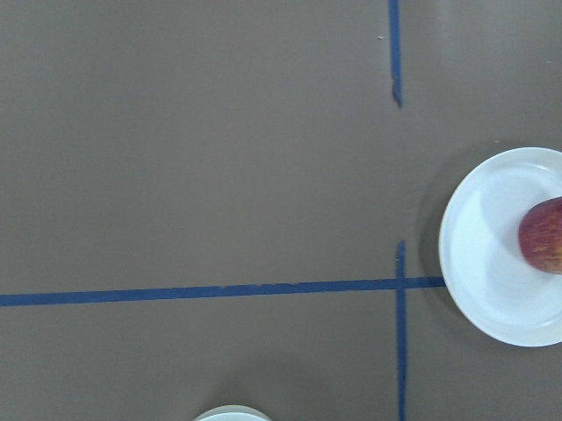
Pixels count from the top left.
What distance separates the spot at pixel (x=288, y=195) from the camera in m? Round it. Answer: 0.36 m.
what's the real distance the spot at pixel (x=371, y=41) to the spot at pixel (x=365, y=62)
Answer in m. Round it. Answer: 0.02 m.
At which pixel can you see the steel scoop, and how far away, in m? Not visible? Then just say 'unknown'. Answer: unknown
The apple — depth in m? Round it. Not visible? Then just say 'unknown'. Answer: 0.35 m.
